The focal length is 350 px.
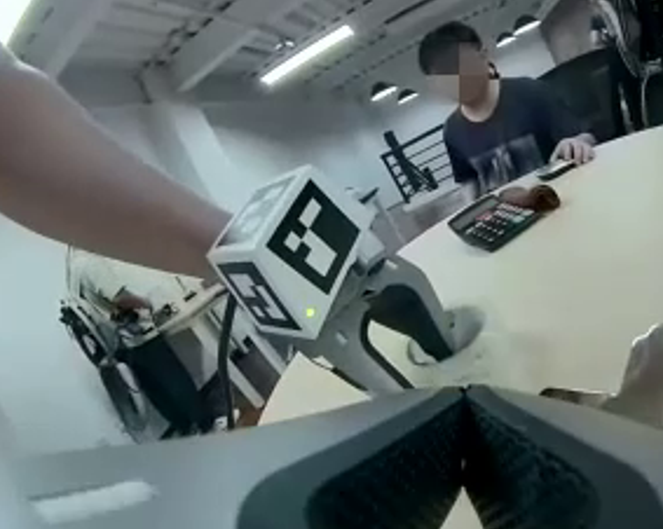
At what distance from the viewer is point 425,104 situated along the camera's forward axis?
4767 mm

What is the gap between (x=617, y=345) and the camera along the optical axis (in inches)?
8.80

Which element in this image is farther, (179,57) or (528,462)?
(179,57)

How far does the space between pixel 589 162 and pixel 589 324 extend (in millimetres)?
539

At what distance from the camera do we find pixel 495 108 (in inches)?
36.57

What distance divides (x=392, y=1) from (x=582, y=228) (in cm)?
479.1

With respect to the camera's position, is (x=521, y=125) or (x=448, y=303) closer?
(x=448, y=303)

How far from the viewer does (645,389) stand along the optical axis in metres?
0.155

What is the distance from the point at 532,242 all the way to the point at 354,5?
15.803 ft

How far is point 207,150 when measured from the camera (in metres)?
3.755

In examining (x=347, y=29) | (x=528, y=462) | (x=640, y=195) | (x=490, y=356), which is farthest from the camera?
(x=347, y=29)

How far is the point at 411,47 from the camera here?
450.2 centimetres

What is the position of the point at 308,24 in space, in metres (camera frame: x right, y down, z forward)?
(-0.480, -2.947, 4.027)

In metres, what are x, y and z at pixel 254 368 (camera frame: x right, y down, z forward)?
(-0.651, 0.847, 3.054)

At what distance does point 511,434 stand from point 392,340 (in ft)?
1.263

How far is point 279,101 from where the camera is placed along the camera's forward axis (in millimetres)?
5030

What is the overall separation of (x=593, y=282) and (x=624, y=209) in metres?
0.173

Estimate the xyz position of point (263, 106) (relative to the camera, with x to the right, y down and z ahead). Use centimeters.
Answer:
(-100.8, -208.0, 472.7)

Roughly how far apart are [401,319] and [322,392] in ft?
0.677

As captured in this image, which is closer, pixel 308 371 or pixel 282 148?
pixel 308 371

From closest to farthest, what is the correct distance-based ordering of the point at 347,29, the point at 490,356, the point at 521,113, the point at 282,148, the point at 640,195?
the point at 490,356 → the point at 640,195 → the point at 521,113 → the point at 347,29 → the point at 282,148

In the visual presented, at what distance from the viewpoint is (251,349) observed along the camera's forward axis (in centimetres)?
350.2

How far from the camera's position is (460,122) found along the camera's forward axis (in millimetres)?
1034
